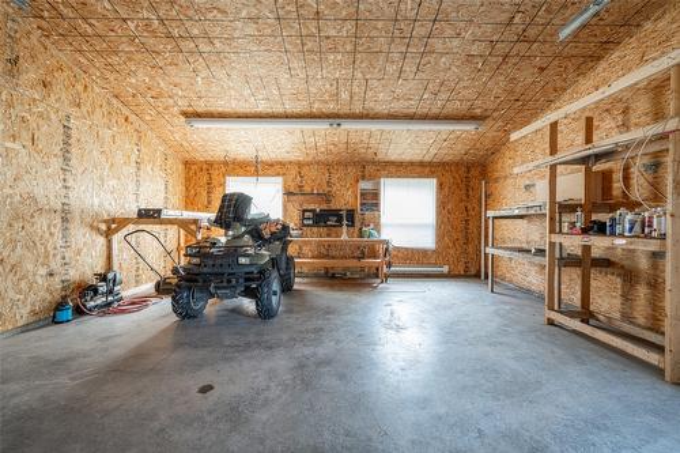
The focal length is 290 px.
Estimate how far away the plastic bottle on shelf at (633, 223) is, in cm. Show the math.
Opposite edges: (632, 212), (632, 236)
Real span ≈ 20.3 cm
Span in the image = 236 − 212 = 24 px
Depth = focal length × real span ÷ span in the image = 290 × 20.3 ÷ 24 = 245.3 cm
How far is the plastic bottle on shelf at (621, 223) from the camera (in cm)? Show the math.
Opposite edges: (623, 207), (617, 235)
Real span ≈ 26.1 cm
Span in the image = √((623 − 617)² + (235 − 207)²) = 29 px
Depth = focal length × real span ÷ span in the image = 290 × 26.1 ÷ 29 = 261.0 cm
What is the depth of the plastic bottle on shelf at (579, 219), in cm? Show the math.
Opposite edges: (579, 207), (579, 228)
Real span ≈ 22.7 cm
Span in the image = 228 − 207 = 21 px
Depth = focal length × real span ÷ span in the image = 290 × 22.7 ÷ 21 = 313.5 cm
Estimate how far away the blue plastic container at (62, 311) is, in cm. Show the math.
Opposite edges: (62, 300), (62, 323)
Real span ≈ 26.9 cm
Span in the image = 323 − 300 = 23 px
Depth = focal length × real span ÷ span in the image = 290 × 26.9 ÷ 23 = 339.2 cm
